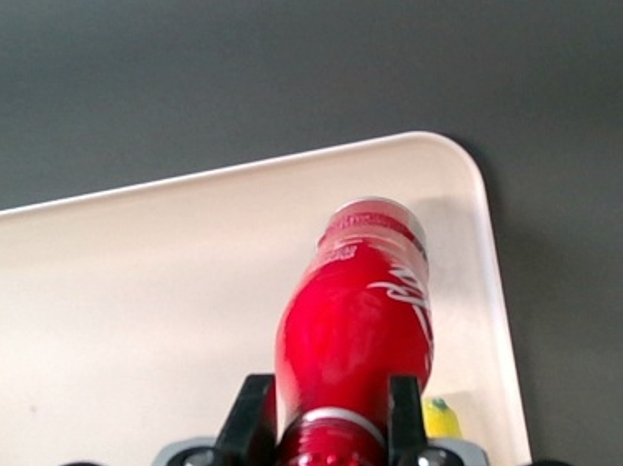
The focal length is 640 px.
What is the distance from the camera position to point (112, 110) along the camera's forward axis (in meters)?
0.382

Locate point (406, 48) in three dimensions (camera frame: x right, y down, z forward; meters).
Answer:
(0.050, -0.098, 0.330)

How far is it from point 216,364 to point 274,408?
236 millimetres

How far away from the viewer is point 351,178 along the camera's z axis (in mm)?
344

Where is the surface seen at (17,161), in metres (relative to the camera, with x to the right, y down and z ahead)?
(-0.179, -0.044, 0.404)

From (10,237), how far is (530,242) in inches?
12.19

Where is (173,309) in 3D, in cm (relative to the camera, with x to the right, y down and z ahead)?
(-7.9, 4.4, 38.2)

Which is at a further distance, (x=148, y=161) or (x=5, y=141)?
(x=5, y=141)

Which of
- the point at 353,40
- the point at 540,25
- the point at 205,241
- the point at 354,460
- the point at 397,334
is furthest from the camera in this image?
the point at 205,241

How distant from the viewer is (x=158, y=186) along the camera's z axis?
378 millimetres

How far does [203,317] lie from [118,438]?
0.095 m

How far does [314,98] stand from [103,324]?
0.608ft

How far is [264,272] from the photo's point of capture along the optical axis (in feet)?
1.193

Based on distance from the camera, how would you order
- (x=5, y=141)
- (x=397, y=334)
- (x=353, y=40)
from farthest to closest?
(x=5, y=141) → (x=353, y=40) → (x=397, y=334)

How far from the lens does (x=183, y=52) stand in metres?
0.366

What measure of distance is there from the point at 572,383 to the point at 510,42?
17.9 centimetres

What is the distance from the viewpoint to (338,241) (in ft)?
0.717

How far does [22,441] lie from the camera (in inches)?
16.58

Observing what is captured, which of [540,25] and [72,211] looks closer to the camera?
[540,25]

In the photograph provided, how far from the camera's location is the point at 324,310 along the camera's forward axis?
0.573ft

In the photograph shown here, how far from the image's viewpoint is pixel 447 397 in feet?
1.119

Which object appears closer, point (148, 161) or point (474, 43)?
point (474, 43)

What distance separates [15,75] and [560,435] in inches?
14.80
